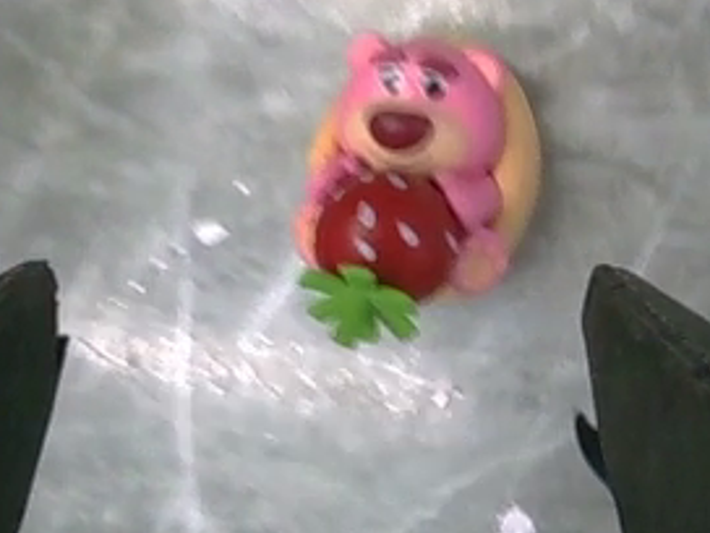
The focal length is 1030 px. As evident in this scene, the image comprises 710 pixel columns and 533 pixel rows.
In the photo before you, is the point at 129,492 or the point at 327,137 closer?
the point at 327,137

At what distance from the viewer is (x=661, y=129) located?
0.236 meters

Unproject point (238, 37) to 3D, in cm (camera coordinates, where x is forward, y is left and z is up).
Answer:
(26.4, 3.0, 6.0)

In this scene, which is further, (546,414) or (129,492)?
(129,492)

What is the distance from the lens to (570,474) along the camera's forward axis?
0.252m

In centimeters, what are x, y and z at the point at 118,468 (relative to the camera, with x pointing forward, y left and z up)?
(28.8, 6.5, -5.5)

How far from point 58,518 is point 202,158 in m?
0.111

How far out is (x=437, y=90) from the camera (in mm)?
217

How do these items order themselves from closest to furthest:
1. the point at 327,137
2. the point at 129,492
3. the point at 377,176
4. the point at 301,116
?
the point at 377,176
the point at 327,137
the point at 301,116
the point at 129,492

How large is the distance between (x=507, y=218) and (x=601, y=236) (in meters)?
0.028

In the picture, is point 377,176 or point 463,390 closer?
point 377,176

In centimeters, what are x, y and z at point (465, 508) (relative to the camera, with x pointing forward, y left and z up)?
(26.0, -2.7, -5.9)

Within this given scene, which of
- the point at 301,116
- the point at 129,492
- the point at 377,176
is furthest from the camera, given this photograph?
the point at 129,492

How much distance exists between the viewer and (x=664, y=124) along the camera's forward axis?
0.236 meters

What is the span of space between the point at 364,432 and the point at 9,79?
13.9 cm

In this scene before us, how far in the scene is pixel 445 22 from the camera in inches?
9.77

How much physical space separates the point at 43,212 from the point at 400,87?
0.398 ft

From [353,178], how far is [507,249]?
42 mm

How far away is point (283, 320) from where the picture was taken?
26.9 cm

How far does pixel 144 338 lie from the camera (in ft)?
0.923

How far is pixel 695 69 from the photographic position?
0.763ft

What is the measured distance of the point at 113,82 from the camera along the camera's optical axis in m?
0.276

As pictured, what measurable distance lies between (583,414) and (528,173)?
0.061m
